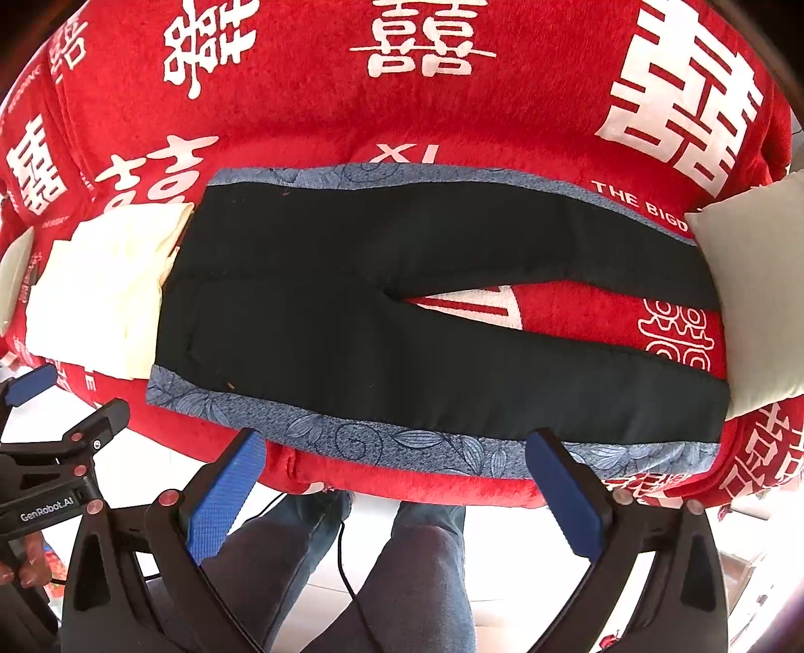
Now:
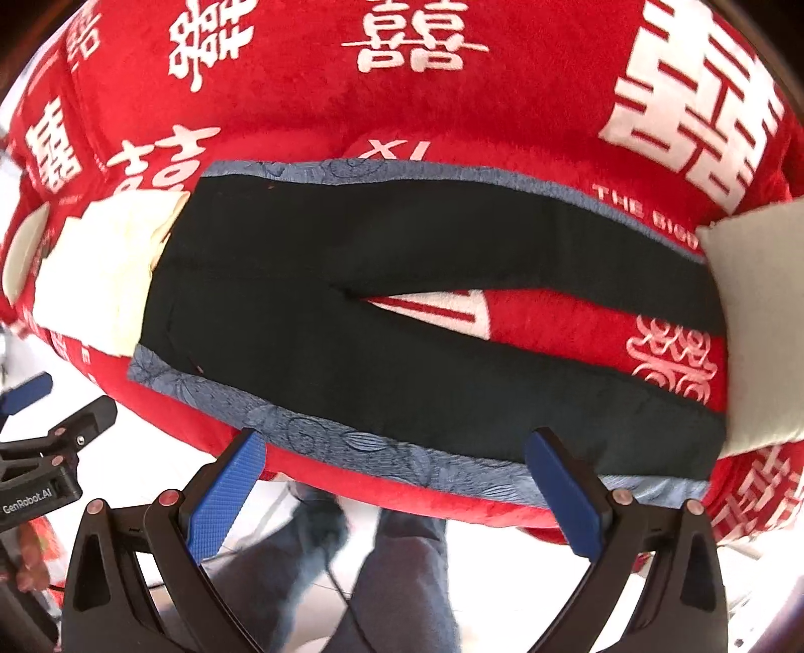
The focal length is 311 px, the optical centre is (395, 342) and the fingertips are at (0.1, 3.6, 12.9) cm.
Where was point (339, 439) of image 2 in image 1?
[392, 440]
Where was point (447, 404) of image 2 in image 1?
[494, 392]
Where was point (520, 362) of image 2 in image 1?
[552, 348]
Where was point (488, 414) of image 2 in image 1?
[531, 398]
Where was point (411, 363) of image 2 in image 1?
[458, 358]
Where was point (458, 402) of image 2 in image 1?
[504, 390]
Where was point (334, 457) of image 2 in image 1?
[387, 458]
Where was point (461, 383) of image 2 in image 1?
[505, 371]
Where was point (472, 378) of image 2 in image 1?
[514, 366]
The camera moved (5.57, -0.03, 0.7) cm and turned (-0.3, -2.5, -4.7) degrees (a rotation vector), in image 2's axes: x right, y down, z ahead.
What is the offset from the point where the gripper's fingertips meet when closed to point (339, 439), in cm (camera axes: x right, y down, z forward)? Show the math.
Match in image 1: (392, 440)
Lens distortion: small
With the camera's turn undone = (392, 440) rotated by (0.3, 2.5, 4.7) degrees = (398, 438)
Shift in x = 398 - 339 = 59 px
Pixels from centre = 398 - 395 = 3 px
Depth = (focal length * move right - pixels from centre * move ahead) / shift = (311 * 5.57 - 3 * 0.7) / 59 = (1732.27 - 2.1) / 59 = 1730.17 / 59 = 29.3 cm
Right of the camera: about -5.5 cm
Down from the camera: about 9.5 cm
From the fingertips = (right, down, depth) - fingertips = (-5.5, 9.5, 29.3) - (0.1, 3.6, 12.9) = (-5.6, 5.9, 16.4) cm
Between the fingers? no
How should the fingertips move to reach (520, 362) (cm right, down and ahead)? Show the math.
Match in image 1: (552, 348)
Lens distortion: too large to triangulate
Depth: about 26.7 cm
Right of the camera: about 11.4 cm
Down from the camera: about 1.8 cm
From the fingertips = (right, down, depth) - fingertips = (11.4, 1.8, 26.7) - (0.1, 3.6, 12.9) = (11.3, -1.8, 13.8) cm
Between the fingers? no
